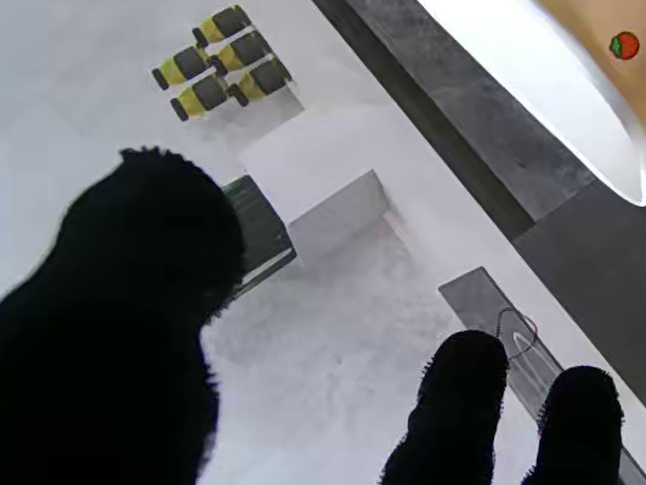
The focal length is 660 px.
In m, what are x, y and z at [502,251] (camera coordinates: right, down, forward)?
(0.136, 0.006, 0.490)

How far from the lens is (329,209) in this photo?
1.871ft

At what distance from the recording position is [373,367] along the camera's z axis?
1.629ft

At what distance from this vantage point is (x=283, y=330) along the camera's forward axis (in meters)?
0.540

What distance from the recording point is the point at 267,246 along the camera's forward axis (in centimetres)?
58.0

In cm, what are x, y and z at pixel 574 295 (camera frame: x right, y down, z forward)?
(17.8, 3.8, 44.5)

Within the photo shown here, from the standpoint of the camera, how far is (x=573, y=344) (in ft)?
1.443

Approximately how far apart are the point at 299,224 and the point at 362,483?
0.218 m

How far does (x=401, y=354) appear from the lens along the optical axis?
493 millimetres

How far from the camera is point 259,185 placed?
2.002 ft

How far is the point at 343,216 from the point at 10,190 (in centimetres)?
39.2

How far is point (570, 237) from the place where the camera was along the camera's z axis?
18.18 inches

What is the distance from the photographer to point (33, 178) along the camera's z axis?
0.771 m

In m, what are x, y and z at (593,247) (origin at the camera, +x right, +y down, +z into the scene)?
(0.194, 0.004, 0.452)
